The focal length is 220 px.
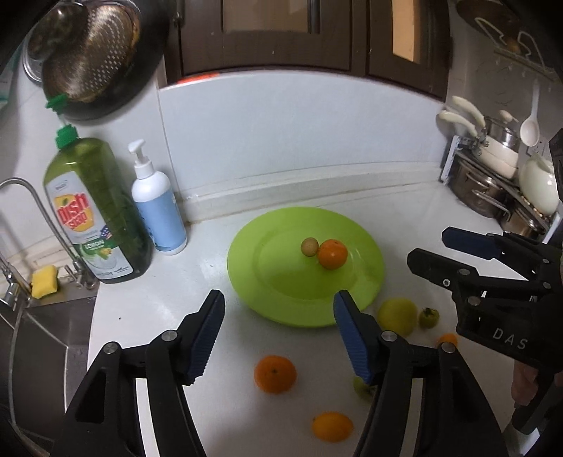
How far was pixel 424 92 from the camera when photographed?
0.403 m

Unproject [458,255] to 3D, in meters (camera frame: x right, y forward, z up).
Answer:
(0.350, 0.313, -0.031)

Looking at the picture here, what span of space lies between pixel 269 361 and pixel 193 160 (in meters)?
0.317

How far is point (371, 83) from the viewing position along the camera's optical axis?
1.021 feet

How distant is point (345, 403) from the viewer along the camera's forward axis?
0.553ft

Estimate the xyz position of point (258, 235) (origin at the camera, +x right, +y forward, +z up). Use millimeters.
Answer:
(-32, 335, 5)

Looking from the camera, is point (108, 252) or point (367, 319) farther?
point (108, 252)

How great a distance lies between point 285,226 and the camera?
35.6cm

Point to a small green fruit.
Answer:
(362, 387)

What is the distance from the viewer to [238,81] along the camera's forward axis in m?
0.261

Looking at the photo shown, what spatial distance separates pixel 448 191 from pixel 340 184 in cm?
39.0

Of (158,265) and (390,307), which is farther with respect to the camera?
(158,265)

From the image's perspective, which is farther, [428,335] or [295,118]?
[295,118]

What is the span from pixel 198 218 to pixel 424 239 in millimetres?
432

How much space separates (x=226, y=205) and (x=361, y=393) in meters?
0.360

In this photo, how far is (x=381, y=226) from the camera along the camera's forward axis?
374mm

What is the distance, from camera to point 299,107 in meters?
0.318

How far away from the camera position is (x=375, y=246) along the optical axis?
1.007 feet
